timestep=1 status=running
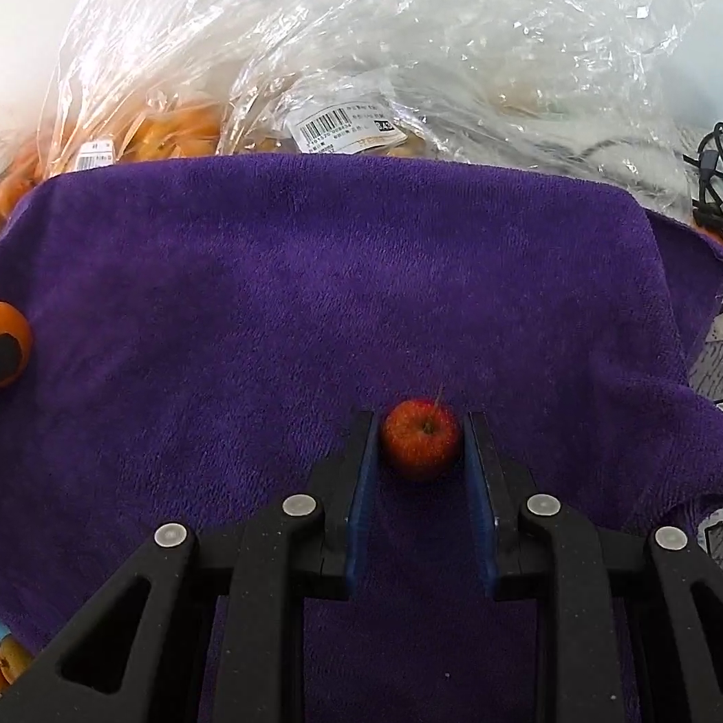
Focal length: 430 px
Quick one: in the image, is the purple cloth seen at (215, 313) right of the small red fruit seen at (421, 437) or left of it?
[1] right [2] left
2

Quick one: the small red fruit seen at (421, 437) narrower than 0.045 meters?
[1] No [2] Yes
2

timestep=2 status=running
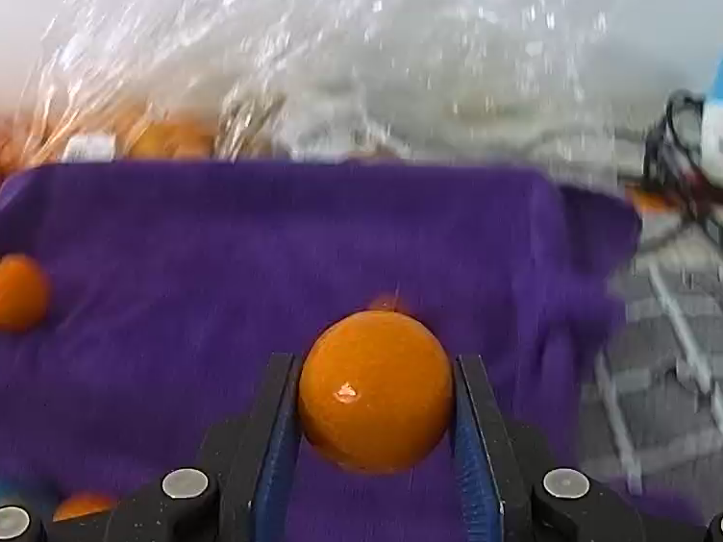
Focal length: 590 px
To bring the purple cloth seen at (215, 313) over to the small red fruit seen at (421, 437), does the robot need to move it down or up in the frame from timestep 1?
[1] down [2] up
1

